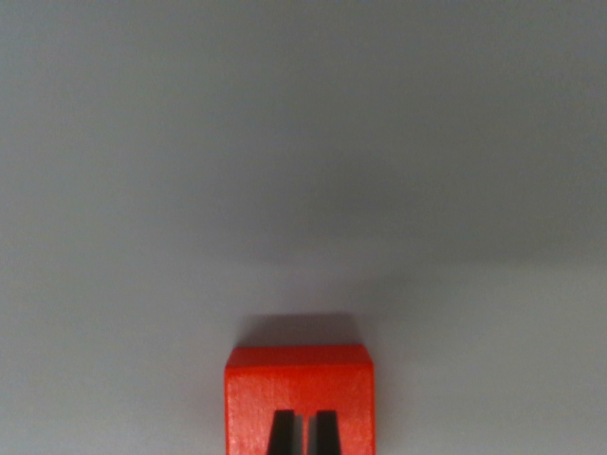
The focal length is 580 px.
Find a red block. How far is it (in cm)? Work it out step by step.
Location: (306, 379)
Endpoints: (225, 400), (374, 400)
Apparent span = 374 - 225 = 149 px
True span ≈ 4.4 cm
Distance = focal length * true span / apparent span = 580 * 4.4 / 149 = 17.1 cm
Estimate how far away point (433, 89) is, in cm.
18.5
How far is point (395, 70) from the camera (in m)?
0.184
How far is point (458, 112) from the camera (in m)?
0.185
